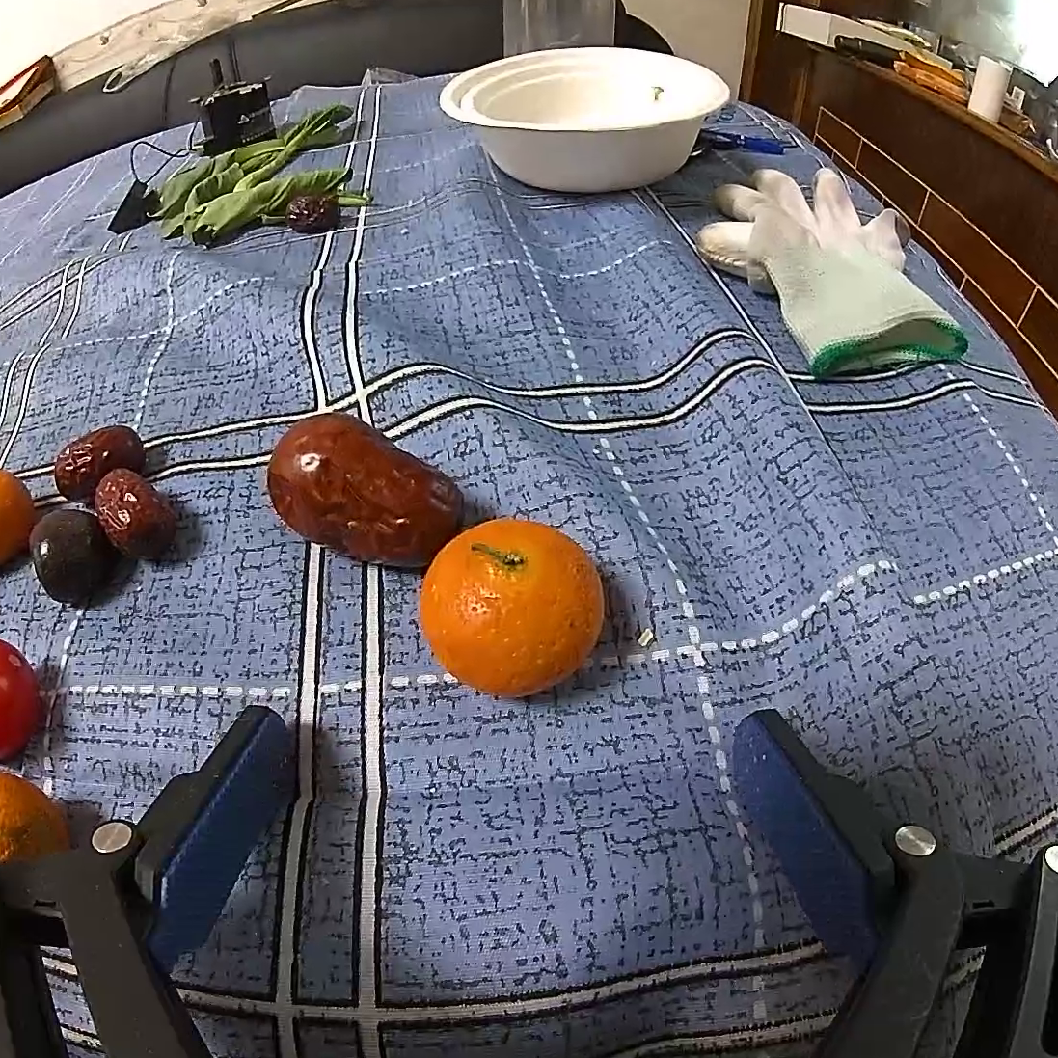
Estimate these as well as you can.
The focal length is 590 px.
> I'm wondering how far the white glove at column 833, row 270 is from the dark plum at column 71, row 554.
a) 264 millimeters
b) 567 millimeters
a
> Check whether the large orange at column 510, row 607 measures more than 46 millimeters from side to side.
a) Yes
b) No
b
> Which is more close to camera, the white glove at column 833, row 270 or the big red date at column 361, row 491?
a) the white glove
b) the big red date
b
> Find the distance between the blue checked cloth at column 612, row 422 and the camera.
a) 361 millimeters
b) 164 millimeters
b
